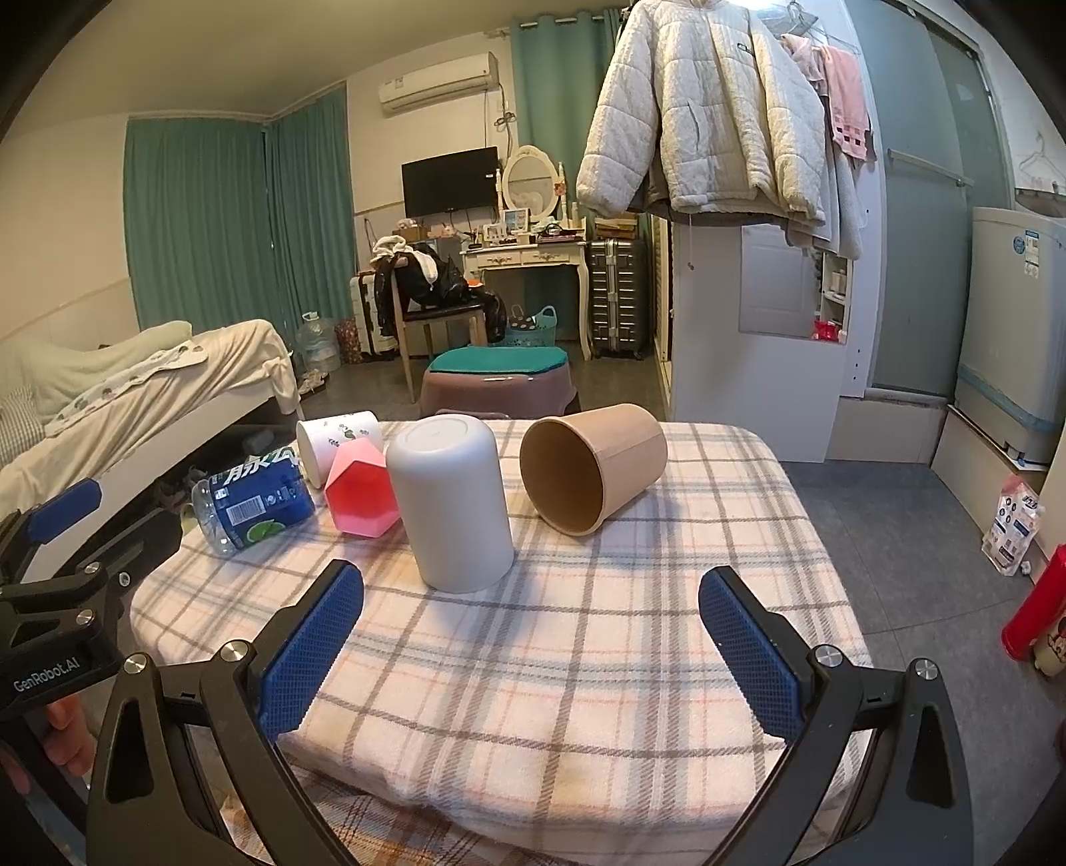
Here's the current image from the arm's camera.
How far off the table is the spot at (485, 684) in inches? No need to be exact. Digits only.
0

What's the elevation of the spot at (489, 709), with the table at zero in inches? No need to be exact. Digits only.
0

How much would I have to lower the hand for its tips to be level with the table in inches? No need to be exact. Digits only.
4

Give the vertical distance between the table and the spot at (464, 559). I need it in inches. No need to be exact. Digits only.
1

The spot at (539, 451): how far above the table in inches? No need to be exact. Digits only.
2

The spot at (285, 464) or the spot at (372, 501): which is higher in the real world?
spot at (285, 464)

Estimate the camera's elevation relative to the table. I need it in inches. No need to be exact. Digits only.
8

